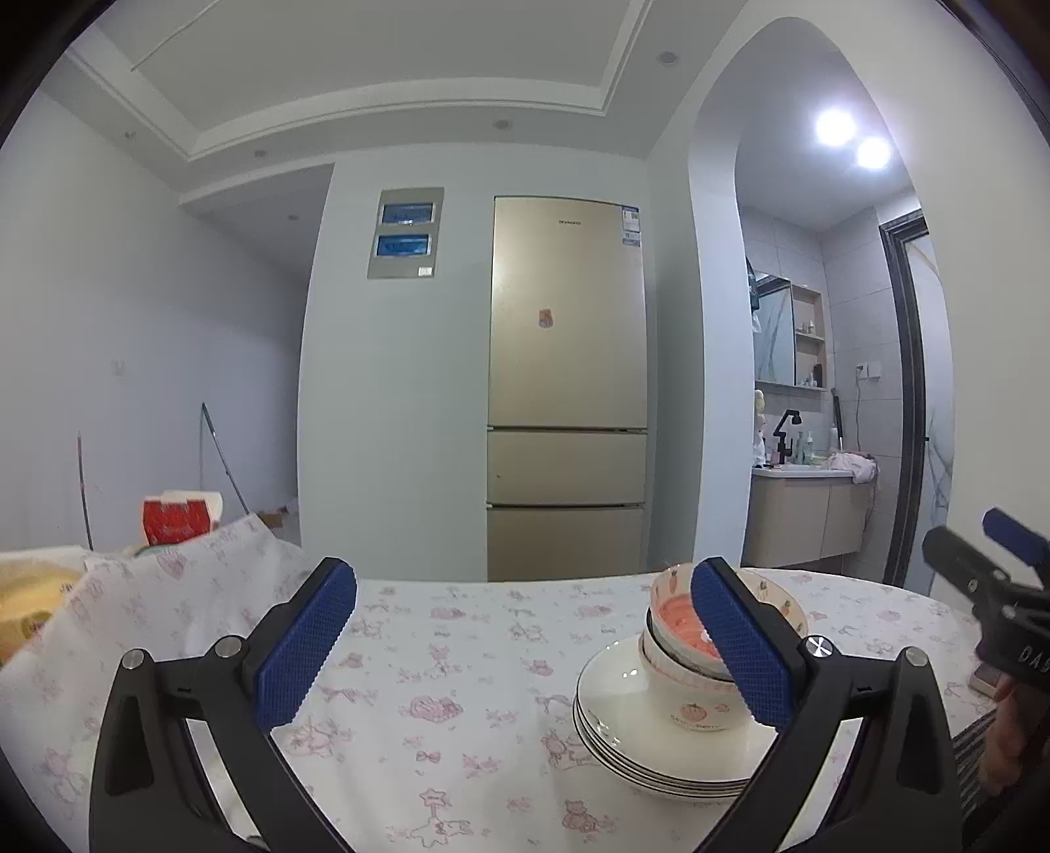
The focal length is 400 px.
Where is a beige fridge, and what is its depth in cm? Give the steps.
Pixel: (566, 350)
Edges: (489, 388), (645, 392)
Span in pixels = sqrt((645 - 489)^2 + (392 - 388)^2) = 156 px
Actual span ≈ 50.6 cm
Distance = focal length * actual span / span in pixels = 400 * 50.6 / 156 = 129.7 cm
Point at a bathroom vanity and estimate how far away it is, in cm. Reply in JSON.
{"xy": [807, 514], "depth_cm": 140.3}
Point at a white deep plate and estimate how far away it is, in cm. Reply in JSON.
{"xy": [621, 712], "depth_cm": 25.8}
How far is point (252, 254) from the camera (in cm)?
251.0
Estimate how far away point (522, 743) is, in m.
0.24
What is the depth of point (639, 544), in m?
1.29
